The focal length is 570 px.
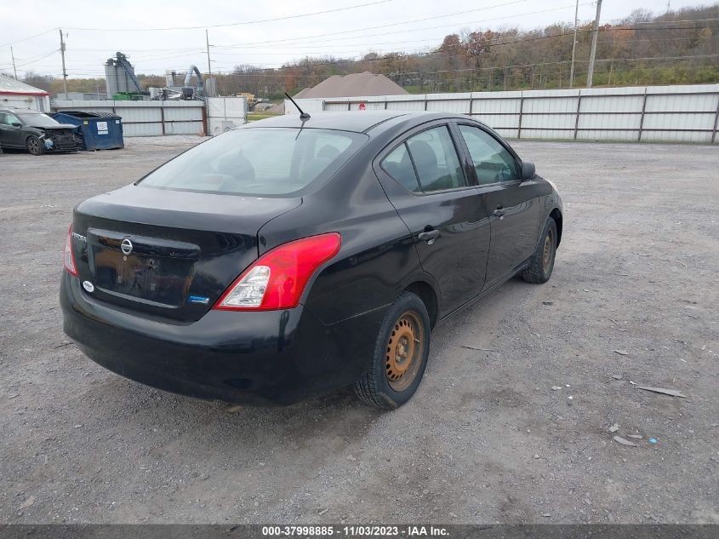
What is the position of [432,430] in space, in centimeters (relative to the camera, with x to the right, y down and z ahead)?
(40, 87, 310)

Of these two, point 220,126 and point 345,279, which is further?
point 220,126

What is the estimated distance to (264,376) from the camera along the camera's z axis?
2.53 metres

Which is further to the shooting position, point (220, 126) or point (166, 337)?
point (220, 126)

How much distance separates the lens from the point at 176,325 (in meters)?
2.59

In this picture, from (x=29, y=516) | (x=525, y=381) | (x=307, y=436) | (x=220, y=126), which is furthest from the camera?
(x=220, y=126)

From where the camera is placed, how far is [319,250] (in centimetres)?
262

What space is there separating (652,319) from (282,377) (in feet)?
11.5

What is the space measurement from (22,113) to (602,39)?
60.7 m

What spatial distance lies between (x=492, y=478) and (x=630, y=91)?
101ft

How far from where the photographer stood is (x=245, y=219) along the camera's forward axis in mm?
2578

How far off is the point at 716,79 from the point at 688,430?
5797 centimetres

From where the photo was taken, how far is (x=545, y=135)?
32094mm

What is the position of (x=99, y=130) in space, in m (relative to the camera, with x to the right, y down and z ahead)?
(-10.88, -5.80, 23.84)

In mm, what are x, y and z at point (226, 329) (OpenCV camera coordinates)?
(-580, 264, 2494)

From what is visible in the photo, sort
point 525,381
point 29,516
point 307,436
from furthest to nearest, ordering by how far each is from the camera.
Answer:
point 525,381 → point 307,436 → point 29,516

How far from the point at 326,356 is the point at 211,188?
1160 millimetres

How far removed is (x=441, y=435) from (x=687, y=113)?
98.7 ft

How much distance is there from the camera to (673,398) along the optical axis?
136 inches

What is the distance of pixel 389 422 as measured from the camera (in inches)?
125

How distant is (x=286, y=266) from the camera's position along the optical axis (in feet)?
8.20

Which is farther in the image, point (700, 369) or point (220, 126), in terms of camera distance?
point (220, 126)

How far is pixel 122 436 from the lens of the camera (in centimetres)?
302
